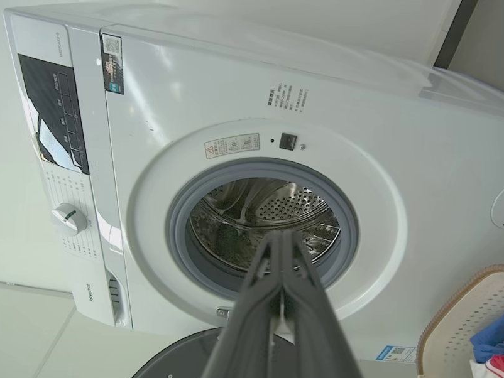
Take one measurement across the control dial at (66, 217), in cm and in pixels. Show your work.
Real size ≈ 5.3 cm
Edges: (58, 206), (78, 232)
Size in pixels = √((78 − 58)² + (232 − 206)²) = 33 px
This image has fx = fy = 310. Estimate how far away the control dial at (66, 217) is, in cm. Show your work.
Depth = focal length × real size / size in pixels = 310 × 5.3 / 33 = 49.8 cm
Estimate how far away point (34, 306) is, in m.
1.456
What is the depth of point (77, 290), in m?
0.644
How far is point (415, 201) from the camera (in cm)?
47.8
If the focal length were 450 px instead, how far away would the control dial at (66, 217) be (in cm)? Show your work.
Depth = focal length × real size / size in pixels = 450 × 5.3 / 33 = 72.3 cm
